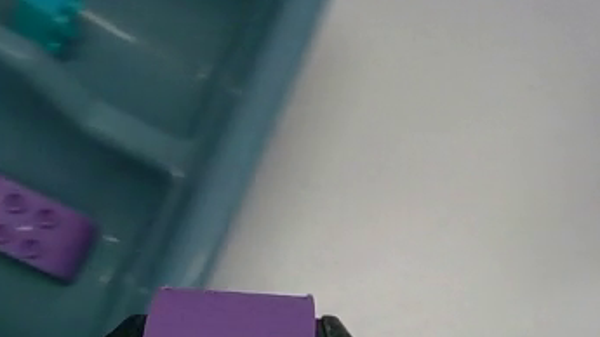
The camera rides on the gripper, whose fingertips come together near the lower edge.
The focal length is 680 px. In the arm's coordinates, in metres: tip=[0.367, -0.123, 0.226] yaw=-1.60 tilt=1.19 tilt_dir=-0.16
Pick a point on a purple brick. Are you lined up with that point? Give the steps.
Purple brick: pixel (230, 320)
Going straight down, the gripper lands at: (223, 332)
Offset right in the image ≈ -0.005 m
Offset up in the image ≈ -0.002 m
Image right, in the arm's axes = (cos(yaw), sin(yaw)) = (cos(-1.60), sin(-1.60)) = (-0.029, -1.000)
Image up, in the arm's axes = (-sin(yaw), cos(yaw)) = (1.000, -0.029)
Move = offset right × image right + offset up × image up = -0.005 × (-0.029, -1.000) + (-0.002) × (1.000, -0.029) = (-0.002, 0.005) m
Target = tip + move = (0.367, -0.123) + (-0.002, 0.005) = (0.365, -0.118) m
Length of the move = √((-0.002)² + 0.005²) = 0.005 m
Lined up (within 0.02 m)? 0.005 < 0.02, so yes
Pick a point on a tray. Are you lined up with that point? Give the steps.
Tray: pixel (260, 89)
Going straight down, the gripper lands at: (223, 332)
Offset right in the image ≈ 0.045 m
Offset up in the image ≈ 0.126 m
Image right, in the arm's axes = (cos(yaw), sin(yaw)) = (cos(-1.60), sin(-1.60)) = (-0.029, -1.000)
Image up, in the arm's axes = (-sin(yaw), cos(yaw)) = (1.000, -0.029)
Move = offset right × image right + offset up × image up = 0.045 × (-0.029, -1.000) + 0.126 × (1.000, -0.029) = (0.125, -0.049) m
Target = tip + move = (0.367, -0.123) + (0.125, -0.049) = (0.492, -0.172) m
Length of the move = √(0.125² + (-0.049)²) = 0.134 m
Lined up (within 0.02 m)? 0.134 ≥ 0.02, so no
